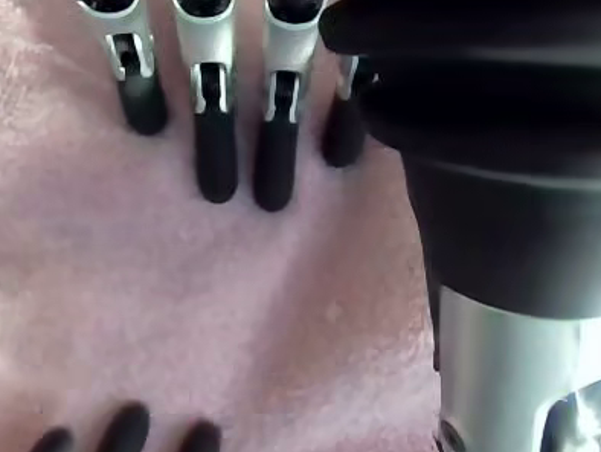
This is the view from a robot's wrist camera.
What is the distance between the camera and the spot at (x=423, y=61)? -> About 65 millimetres from the camera.
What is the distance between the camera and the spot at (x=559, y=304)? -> About 66 millimetres from the camera.
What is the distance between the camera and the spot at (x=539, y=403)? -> About 83 millimetres from the camera.
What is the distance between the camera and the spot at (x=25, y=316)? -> About 186 millimetres from the camera.
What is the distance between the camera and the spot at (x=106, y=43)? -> About 139 millimetres from the camera.
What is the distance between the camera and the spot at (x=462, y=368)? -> About 84 millimetres from the camera.
